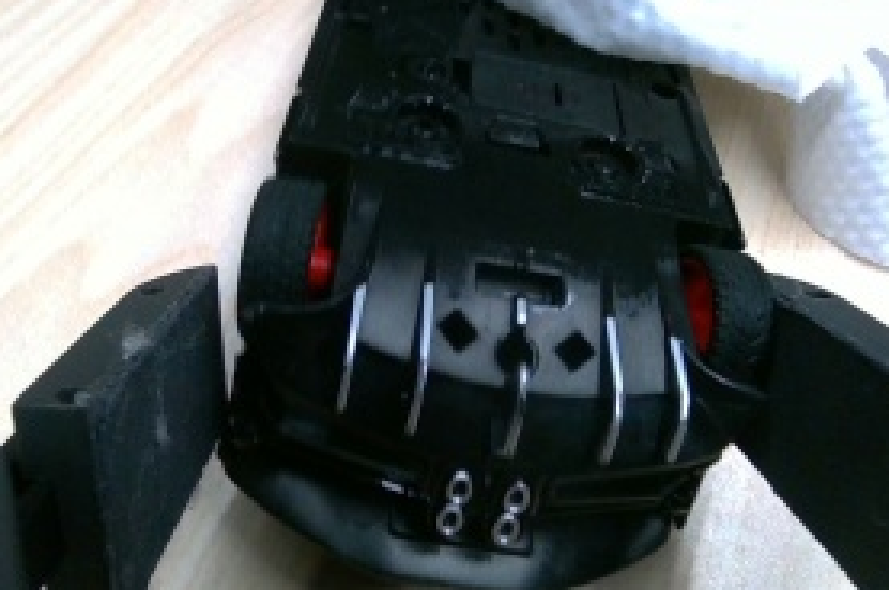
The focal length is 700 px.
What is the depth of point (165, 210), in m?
0.139
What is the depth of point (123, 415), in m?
0.065
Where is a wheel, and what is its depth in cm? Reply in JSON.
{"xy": [730, 293], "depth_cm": 8.0}
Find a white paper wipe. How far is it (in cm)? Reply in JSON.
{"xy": [810, 17], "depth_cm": 11.9}
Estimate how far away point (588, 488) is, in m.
0.077
